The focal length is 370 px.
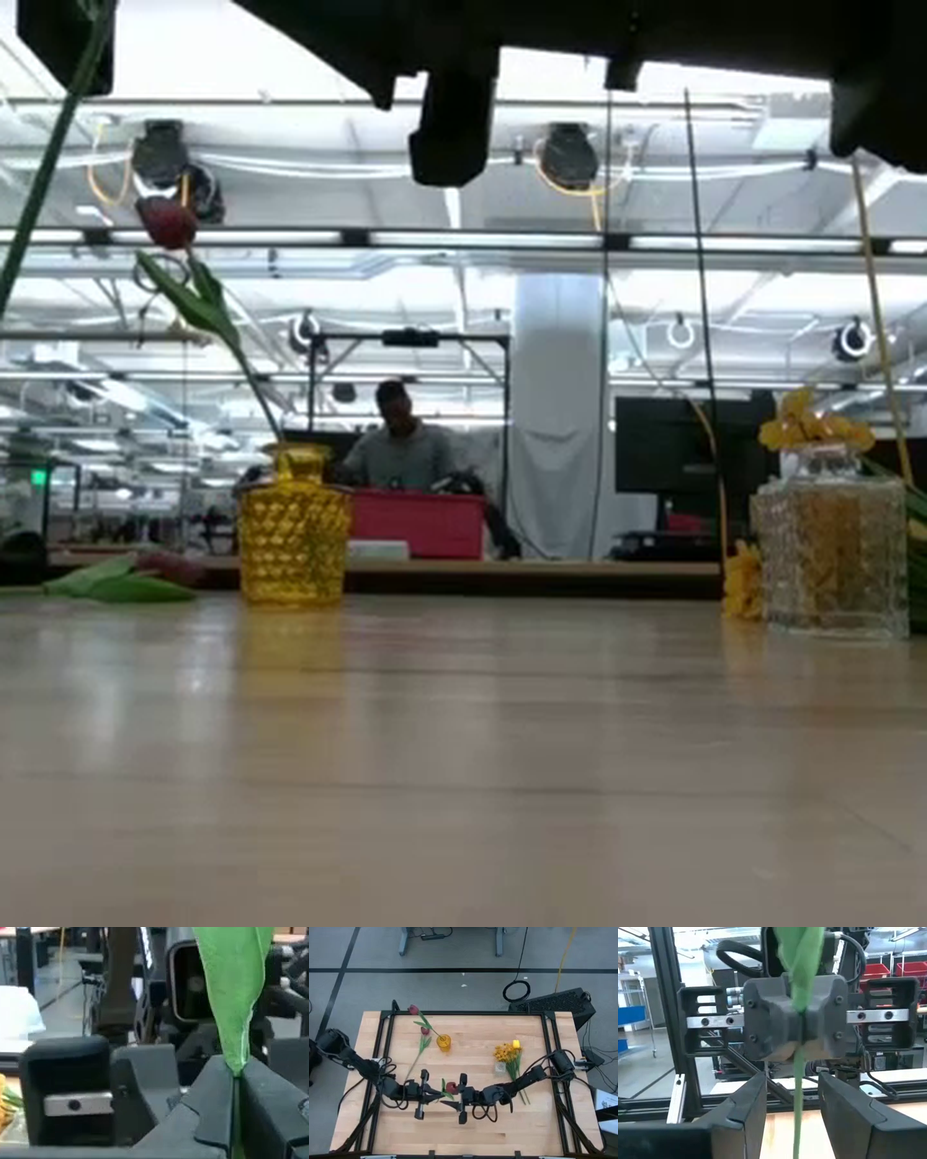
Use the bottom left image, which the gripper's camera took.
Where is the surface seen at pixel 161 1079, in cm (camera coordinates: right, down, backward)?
(0.3, 1.5, -15.6)

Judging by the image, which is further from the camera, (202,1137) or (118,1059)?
(118,1059)

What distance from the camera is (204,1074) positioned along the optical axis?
0.09m

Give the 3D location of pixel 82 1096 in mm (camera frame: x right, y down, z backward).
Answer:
(-31, 23, -169)

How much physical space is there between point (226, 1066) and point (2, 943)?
4.61 m

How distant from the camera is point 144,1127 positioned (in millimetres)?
147

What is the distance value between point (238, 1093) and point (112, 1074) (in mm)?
81

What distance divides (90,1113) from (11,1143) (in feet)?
0.84

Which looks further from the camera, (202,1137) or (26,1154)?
(202,1137)

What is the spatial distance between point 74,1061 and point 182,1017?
0.07m

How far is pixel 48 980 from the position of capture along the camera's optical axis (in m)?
4.55

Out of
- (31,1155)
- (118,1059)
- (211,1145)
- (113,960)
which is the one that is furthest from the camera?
(113,960)

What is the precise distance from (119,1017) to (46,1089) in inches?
17.92

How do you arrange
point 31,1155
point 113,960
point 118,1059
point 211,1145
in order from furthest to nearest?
point 113,960 > point 118,1059 > point 211,1145 > point 31,1155

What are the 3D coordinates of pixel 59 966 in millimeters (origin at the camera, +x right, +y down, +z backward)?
(-1213, -985, -4830)

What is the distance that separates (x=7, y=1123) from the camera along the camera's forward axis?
42.6cm

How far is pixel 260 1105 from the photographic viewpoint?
7.7 centimetres

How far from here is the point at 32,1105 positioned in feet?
0.57

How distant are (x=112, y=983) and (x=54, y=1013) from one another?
3322 mm

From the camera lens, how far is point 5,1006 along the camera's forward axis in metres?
2.38

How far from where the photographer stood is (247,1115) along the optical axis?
0.09m

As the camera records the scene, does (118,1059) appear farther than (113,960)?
No

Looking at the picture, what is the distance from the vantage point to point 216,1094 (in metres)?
0.08
